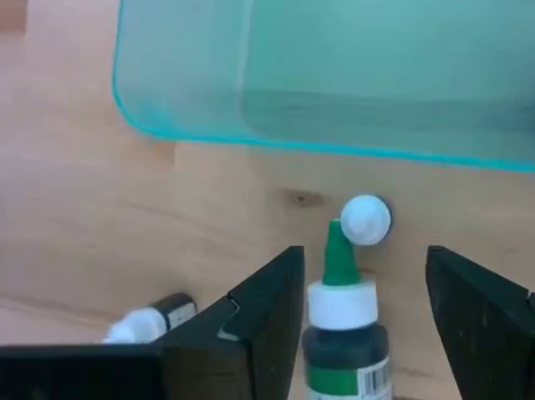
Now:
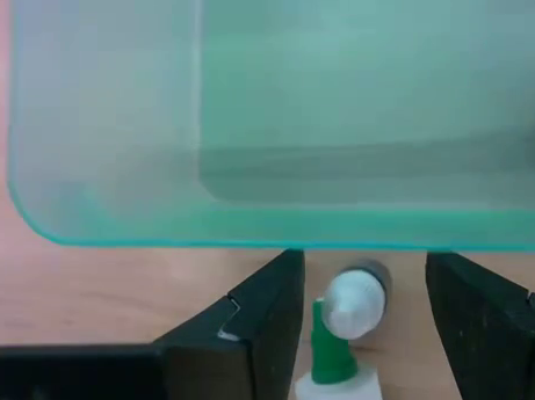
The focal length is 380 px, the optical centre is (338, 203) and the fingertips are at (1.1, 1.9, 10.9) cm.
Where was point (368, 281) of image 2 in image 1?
[380, 202]
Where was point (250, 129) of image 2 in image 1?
[288, 74]
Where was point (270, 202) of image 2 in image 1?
[299, 137]
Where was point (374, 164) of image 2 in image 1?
[389, 115]
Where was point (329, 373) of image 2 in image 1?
[335, 279]
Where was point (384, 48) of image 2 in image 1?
[408, 21]
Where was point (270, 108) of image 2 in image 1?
[307, 58]
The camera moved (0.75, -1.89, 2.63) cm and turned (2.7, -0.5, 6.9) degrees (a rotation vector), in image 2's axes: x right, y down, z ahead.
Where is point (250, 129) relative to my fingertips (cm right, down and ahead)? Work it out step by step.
Same point in image 1: (288, 74)
Lens distortion: small
With the camera's turn undone = (288, 74) rotated by (-2.7, 0.5, -6.9) degrees = (278, 100)
Parallax in y = 100 - 129 = -29 px
Pixels from centre = 100 - 203 = -103 px
Depth = (focal length * move down - pixels from centre * move ahead) / parallax = (380 * (-1.89) - (-103) * 2.63) / (-29) = (-718.2 - (-270.89)) / (-29) = -447.31 / (-29) = 15.4 cm
Right of the camera = (x - centre x) * depth / focal length = (250 - 338) * 15.4 / 380 = -3.6 cm
Down from the camera = (y - centre y) * depth / focal length = (129 - 203) * 15.4 / 380 = -3.0 cm
Offset = (right, down, depth) - fingertips = (-3.6, -3.0, 15.4) - (1.1, 1.9, 10.9) = (-4.7, -4.9, 4.5) cm
Would the fingertips close on that exact spot? no
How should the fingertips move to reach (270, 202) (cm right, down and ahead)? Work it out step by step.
Same point in image 1: (299, 137)
Lens distortion: small
With the camera's turn undone = (299, 137) rotated by (-2.7, 0.5, -6.9) degrees = (296, 160)
Parallax in y = 160 - 202 = -42 px
Pixels from centre = 160 - 203 = -43 px
Depth = (focal length * move down - pixels from centre * move ahead) / parallax = (380 * (-1.89) - (-43) * 2.63) / (-42) = (-718.2 - (-113.09)) / (-42) = -605.11 / (-42) = 14.4 cm
Right of the camera = (x - centre x) * depth / focal length = (270 - 338) * 14.4 / 380 = -2.6 cm
Down from the camera = (y - centre y) * depth / focal length = (202 - 203) * 14.4 / 380 = 0.0 cm
Offset = (right, down, depth) - fingertips = (-2.6, 0.0, 14.4) - (1.1, 1.9, 10.9) = (-3.7, -1.9, 3.5) cm
Would the fingertips close on that exact spot? no
